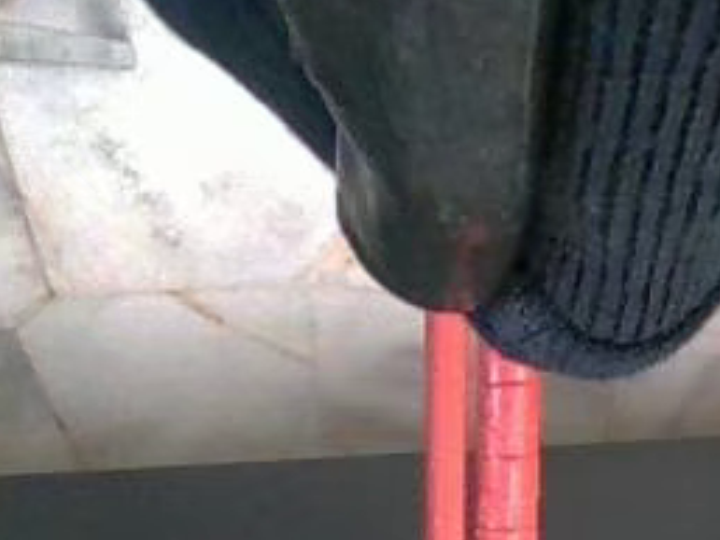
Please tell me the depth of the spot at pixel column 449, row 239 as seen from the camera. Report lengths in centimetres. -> 7.6 cm
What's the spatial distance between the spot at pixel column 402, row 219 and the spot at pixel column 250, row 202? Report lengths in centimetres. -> 86.9 cm
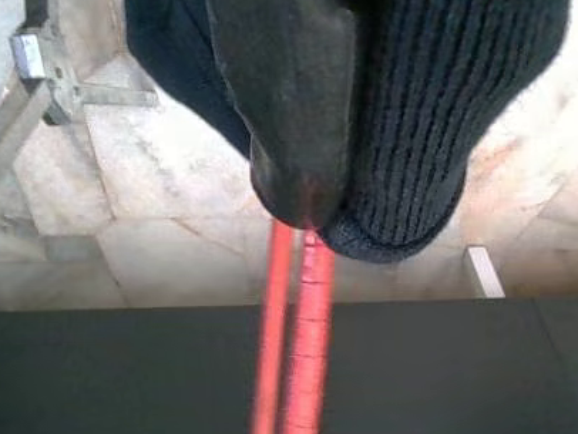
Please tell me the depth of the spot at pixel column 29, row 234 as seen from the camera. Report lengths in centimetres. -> 99.6 cm
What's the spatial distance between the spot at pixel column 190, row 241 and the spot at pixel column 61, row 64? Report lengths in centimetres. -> 57.7 cm
